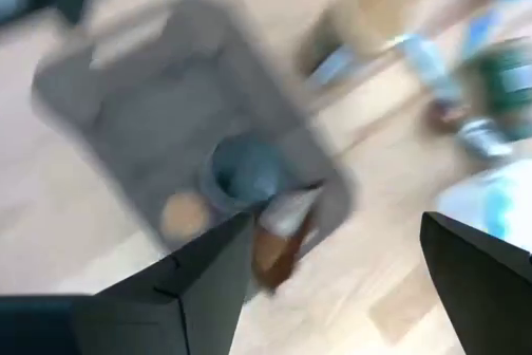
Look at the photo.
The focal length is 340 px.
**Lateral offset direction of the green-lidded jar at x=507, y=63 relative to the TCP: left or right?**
Right.

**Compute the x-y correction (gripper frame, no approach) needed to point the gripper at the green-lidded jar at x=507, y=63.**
Right: 20.3 cm, up: 3.3 cm.

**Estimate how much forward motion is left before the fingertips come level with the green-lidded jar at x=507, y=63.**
27.5 cm.

